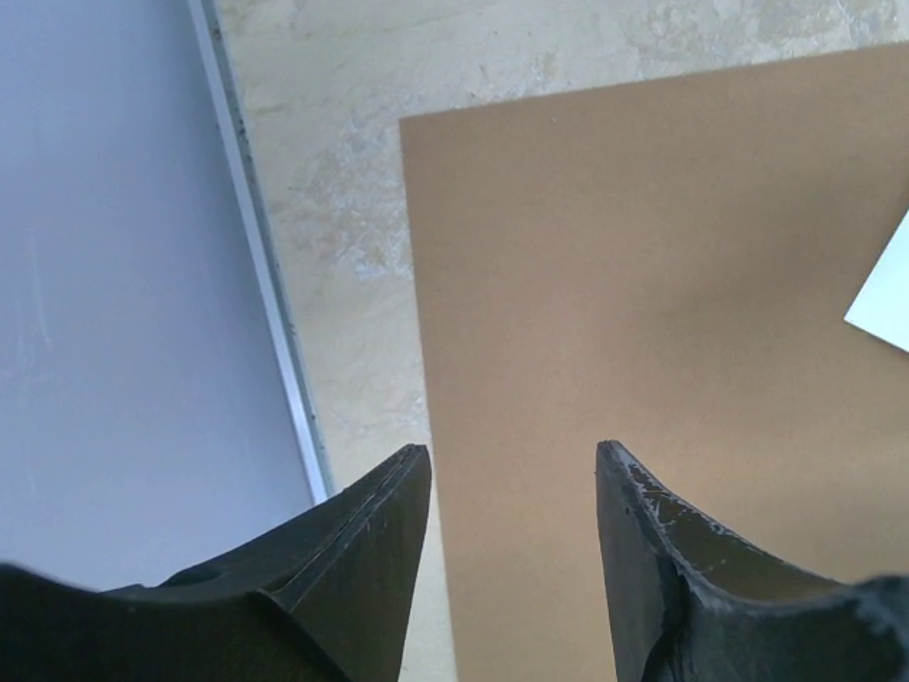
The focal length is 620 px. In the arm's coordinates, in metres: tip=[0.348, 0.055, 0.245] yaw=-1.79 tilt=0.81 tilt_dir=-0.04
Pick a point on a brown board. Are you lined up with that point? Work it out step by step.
Brown board: at (655, 218)
Where the gripper would land if lowered straight down: (600, 375)
Offset right in the image: about 0.032 m
Offset up in the image: about 0.093 m
Image right, in the arm's axes = (cos(yaw), sin(yaw)) = (cos(-1.79), sin(-1.79)) = (-0.217, -0.976)
Image up, in the arm's axes = (-sin(yaw), cos(yaw)) = (0.976, -0.217)
Move = offset right * image right + offset up * image up = 0.032 * (-0.217, -0.976) + 0.093 * (0.976, -0.217) = (0.084, -0.051) m
Goal = tip + move = (0.348, 0.055) + (0.084, -0.051) = (0.432, 0.004) m
Distance to move = sqrt(0.084^2 + (-0.051)^2) = 0.098 m
Lined up (within 0.02 m)? 0.098 >= 0.02, so no
